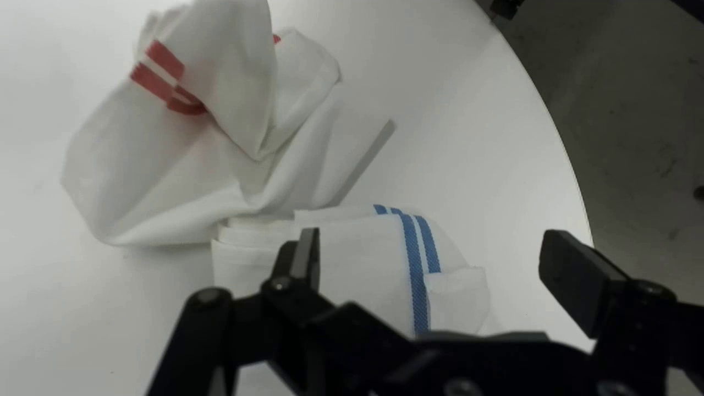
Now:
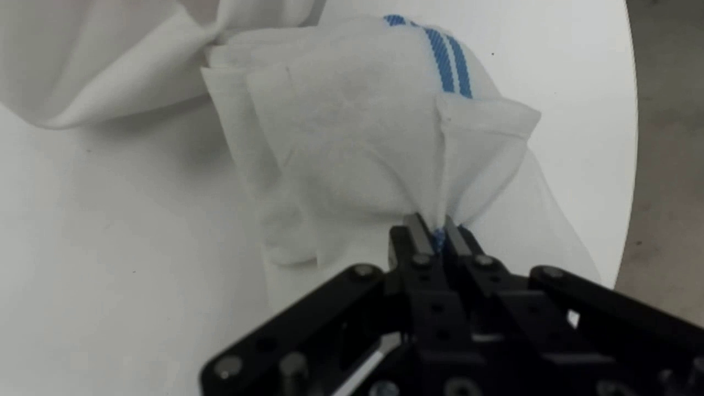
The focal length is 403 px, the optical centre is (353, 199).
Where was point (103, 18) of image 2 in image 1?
[179, 171]
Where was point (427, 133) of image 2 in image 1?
hidden
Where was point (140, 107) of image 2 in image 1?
[178, 243]
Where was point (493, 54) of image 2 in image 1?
[474, 267]
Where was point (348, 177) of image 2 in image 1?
hidden
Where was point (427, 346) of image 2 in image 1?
on the gripper
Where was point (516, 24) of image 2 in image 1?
[496, 248]
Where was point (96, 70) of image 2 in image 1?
[159, 208]
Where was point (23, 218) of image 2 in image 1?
[50, 299]
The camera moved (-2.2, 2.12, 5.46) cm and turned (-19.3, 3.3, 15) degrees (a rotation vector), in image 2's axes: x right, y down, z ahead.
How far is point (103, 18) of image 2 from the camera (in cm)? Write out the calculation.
Same point in image 1: (179, 171)
Lens distortion: small
With the camera's turn undone = (179, 171) rotated by (19.3, -3.3, -15) degrees = (118, 81)
Parallax in y = 81 - 18 = 63 px
Pixels from centre = 81 - 199 = -118 px
Depth = (focal length × move down - pixels from centre × move ahead) / parallax = (403 × 2.12 - (-118) × 5.46) / 63 = (854.36 - (-644.28)) / 63 = 1498.64 / 63 = 23.8 cm
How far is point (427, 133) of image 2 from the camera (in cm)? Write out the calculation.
Same point in image 1: hidden, so can't triangulate
Depth by eye ≈ 16.0 cm
